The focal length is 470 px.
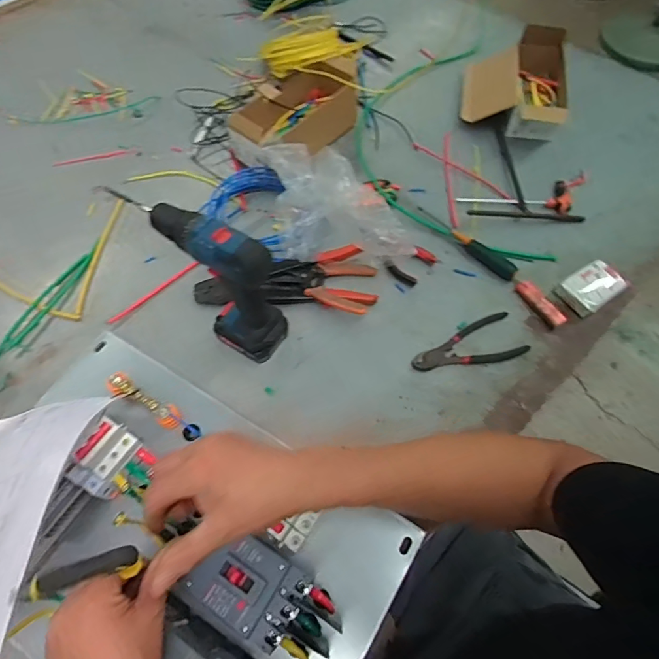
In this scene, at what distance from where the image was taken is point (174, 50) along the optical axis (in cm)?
102.1

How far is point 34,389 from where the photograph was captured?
2.099 ft

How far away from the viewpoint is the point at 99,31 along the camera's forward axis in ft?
3.408

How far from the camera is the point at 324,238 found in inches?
26.51

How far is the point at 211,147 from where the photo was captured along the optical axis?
2.770 ft

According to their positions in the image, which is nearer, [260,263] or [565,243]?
[260,263]

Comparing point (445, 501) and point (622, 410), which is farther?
point (622, 410)

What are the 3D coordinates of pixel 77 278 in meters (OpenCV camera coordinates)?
(-0.388, -0.079, 0.719)

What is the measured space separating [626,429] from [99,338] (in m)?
1.281

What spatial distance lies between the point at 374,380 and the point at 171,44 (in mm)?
901

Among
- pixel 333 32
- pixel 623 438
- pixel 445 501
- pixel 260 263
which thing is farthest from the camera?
pixel 623 438

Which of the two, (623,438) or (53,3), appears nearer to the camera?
(53,3)

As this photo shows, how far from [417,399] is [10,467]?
48.7 cm

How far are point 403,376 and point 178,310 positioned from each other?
0.340 meters

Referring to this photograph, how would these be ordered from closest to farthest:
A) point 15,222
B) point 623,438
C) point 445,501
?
point 445,501, point 15,222, point 623,438

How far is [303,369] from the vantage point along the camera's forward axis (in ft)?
2.120

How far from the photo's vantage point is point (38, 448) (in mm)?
520

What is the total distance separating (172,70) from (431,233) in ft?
2.242

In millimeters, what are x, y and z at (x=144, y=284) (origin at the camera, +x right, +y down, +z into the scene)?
(-287, -70, 722)

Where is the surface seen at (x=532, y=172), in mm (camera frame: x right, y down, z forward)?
(364, -282, 837)

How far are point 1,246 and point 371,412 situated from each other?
0.649 m

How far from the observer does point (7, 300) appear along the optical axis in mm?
700

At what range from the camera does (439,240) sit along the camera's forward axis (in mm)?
733
